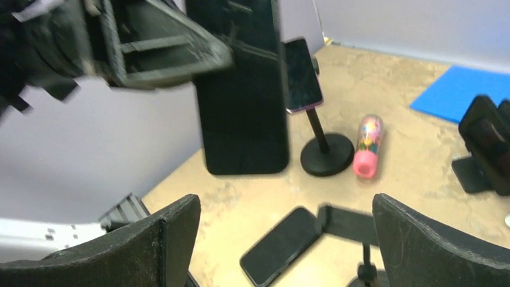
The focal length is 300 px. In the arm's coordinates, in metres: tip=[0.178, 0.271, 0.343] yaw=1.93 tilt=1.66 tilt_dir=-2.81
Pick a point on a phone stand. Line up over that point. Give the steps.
Phone stand: at (504, 164)
Where the gripper would land: below the picture
Offset right in the picture ≈ 0.218 m
Offset up in the picture ≈ 0.186 m
Picture right, in the arm's axes = (cos(yaw), sin(yaw)) = (cos(1.93), sin(1.93)) = (-0.352, 0.936)
Picture up, in the arm's axes = (-sin(yaw), cos(yaw)) = (-0.936, -0.352)
Move = offset right · picture right + offset up · picture up = 0.218 · (-0.352, 0.936) + 0.186 · (-0.936, -0.352) = (-0.251, 0.139) m
Goal = tip + move = (0.178, 0.271) + (-0.251, 0.139) = (-0.073, 0.410) m
Length of the move = √((-0.251)² + 0.139²) = 0.287 m
Lined up before the move (within 0.02 m)? 0.287 ≥ 0.02, so no
